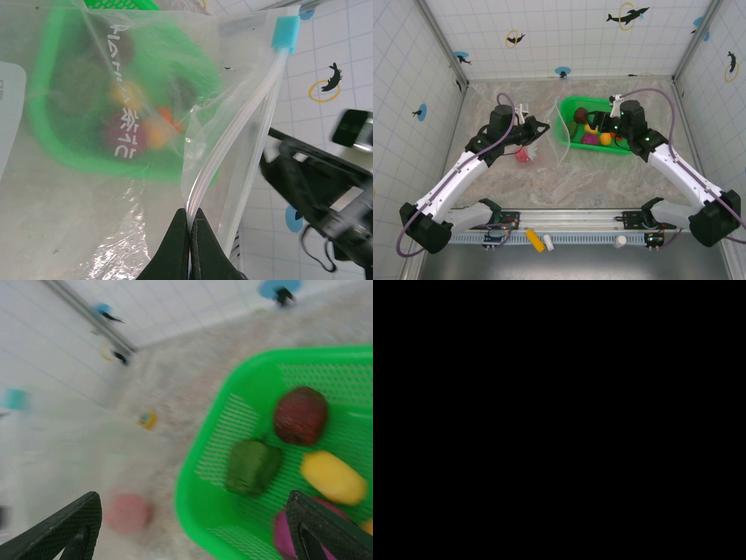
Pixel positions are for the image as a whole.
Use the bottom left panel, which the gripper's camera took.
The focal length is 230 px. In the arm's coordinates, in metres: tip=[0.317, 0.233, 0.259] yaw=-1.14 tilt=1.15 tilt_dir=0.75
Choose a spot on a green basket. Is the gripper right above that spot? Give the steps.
Green basket: pixel (201, 472)
Going straight down, the gripper lands at: (315, 549)
Offset right in the picture ≈ -0.107 m
Offset up in the picture ≈ 0.094 m
Picture right, in the arm's axes = (cos(yaw), sin(yaw)) = (cos(-1.14), sin(-1.14)) = (0.418, -0.909)
Picture up, in the arm's axes = (-sin(yaw), cos(yaw)) = (0.909, 0.418)
Move = offset right × picture right + offset up × picture up = -0.107 × (0.418, -0.909) + 0.094 × (0.909, 0.418) = (0.041, 0.137) m
Target = tip + move = (0.317, 0.233) + (0.041, 0.137) = (0.358, 0.370) m
Distance to move = √(0.041² + 0.137²) = 0.143 m
Lined up (within 0.02 m)? 0.143 ≥ 0.02, so no
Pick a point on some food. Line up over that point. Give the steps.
Food: pixel (300, 415)
Going straight down, the gripper lands at: (315, 549)
Offset right in the picture ≈ 0.034 m, after correcting for the viewing angle (in raw pixels, the point is left of the landing spot)
Offset up in the picture ≈ 0.136 m
Picture right, in the arm's axes = (cos(yaw), sin(yaw)) = (cos(-1.14), sin(-1.14)) = (0.418, -0.909)
Picture up, in the arm's axes = (-sin(yaw), cos(yaw)) = (0.909, 0.418)
Move = offset right × picture right + offset up × picture up = 0.034 × (0.418, -0.909) + 0.136 × (0.909, 0.418) = (0.138, 0.026) m
Target = tip + move = (0.317, 0.233) + (0.138, 0.026) = (0.455, 0.259) m
Distance to move = √(0.138² + 0.026²) = 0.140 m
Lined up to begin with (within 0.02 m)? 0.140 ≥ 0.02, so no
